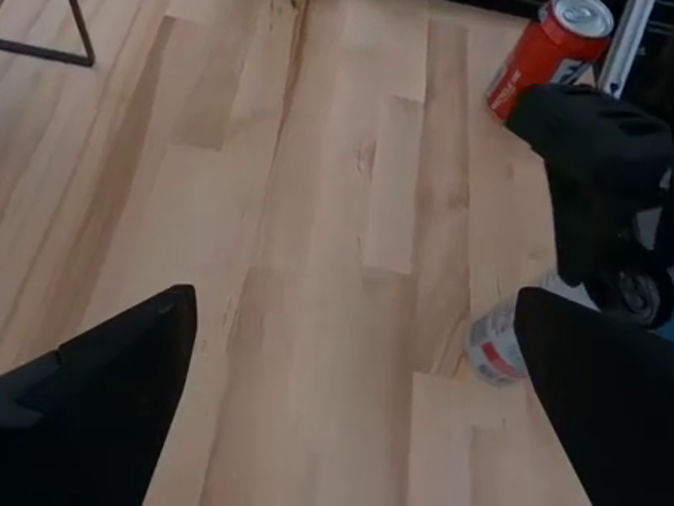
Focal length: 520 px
I need to move sideways to line up with the red can at (564, 40), and the move is 0.199 meters to the right.
In the wrist camera image, the vertical offset of the red can at (564, 40) from the gripper's pointing line is 0.052 meters up.
